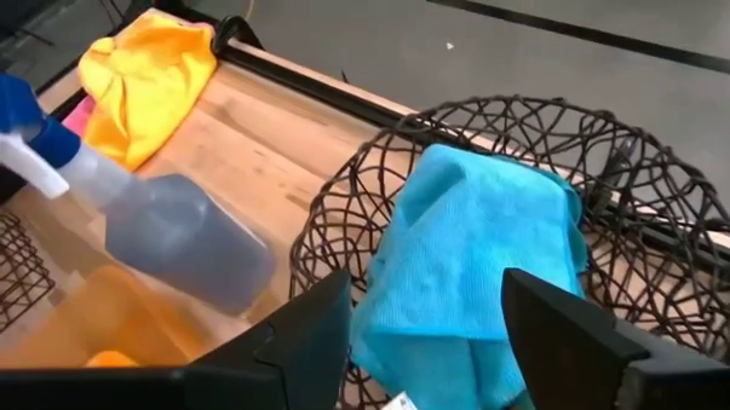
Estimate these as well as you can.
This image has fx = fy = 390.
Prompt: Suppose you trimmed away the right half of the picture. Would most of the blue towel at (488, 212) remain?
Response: no

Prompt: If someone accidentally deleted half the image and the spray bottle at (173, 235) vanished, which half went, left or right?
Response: left

